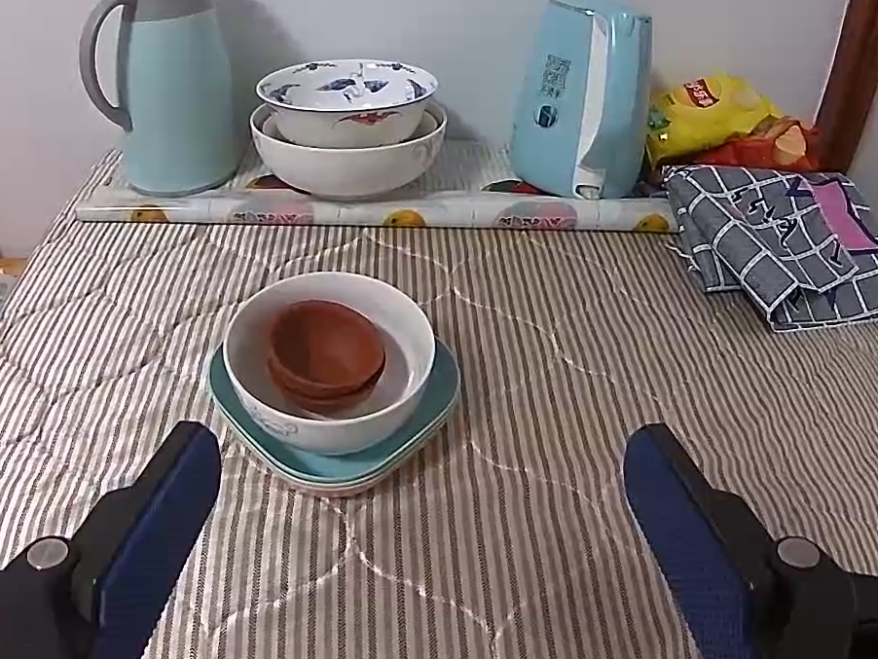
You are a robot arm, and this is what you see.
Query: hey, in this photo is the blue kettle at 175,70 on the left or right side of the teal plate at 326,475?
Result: Left.
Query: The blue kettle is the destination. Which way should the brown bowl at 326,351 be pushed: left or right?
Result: Left.
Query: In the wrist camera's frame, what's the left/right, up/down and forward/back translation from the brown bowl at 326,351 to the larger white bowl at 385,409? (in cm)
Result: 3.8 cm to the right, then 2.9 cm down, then 2.7 cm back.
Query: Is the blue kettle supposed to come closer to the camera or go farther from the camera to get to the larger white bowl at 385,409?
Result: Closer.
